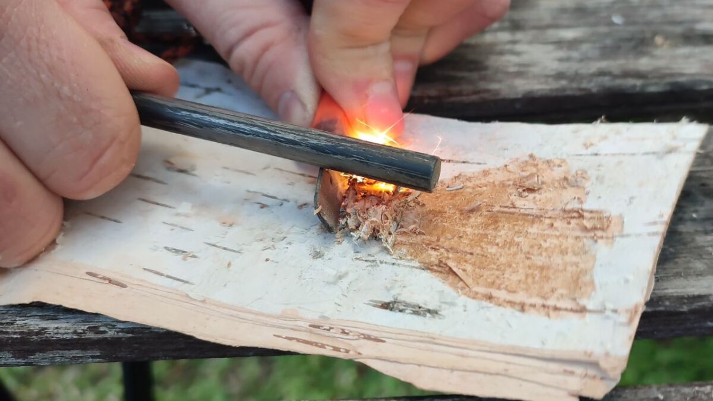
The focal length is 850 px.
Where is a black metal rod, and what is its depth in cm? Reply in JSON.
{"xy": [290, 142], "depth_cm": 20.6}
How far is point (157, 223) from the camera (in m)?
0.217
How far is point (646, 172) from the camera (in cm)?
21.3
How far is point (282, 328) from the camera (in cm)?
19.2
